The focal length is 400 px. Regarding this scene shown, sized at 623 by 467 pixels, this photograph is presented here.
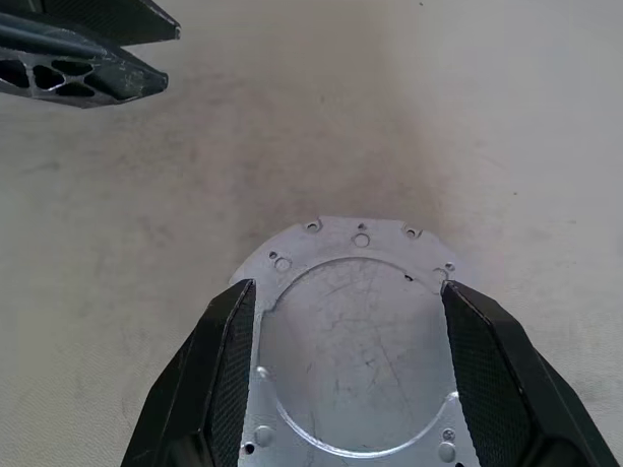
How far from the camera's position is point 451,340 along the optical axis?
0.10 m

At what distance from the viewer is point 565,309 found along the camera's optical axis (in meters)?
0.16

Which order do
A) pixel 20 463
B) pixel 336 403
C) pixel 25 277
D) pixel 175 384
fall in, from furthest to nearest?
pixel 25 277, pixel 20 463, pixel 336 403, pixel 175 384

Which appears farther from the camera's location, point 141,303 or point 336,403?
point 141,303

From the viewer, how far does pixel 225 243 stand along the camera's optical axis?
0.578 feet

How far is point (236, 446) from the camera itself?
77mm

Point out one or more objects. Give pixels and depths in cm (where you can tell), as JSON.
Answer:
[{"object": "beige tabletop", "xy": [491, 124]}, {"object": "round silver lid", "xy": [356, 346], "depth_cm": 10.6}]

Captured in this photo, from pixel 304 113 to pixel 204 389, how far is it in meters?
0.17

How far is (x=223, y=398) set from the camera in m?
0.07

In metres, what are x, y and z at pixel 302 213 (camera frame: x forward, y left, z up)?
(0.183, 0.004, 0.009)

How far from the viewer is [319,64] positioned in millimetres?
234

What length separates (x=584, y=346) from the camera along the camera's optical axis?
0.491 ft

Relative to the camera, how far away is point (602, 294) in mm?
160

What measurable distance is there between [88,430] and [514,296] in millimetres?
168

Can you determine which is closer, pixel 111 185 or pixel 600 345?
pixel 600 345

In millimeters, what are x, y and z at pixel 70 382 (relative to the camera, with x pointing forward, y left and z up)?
(151, 93, -57)

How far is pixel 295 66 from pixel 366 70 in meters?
0.04

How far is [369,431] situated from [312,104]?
170 millimetres
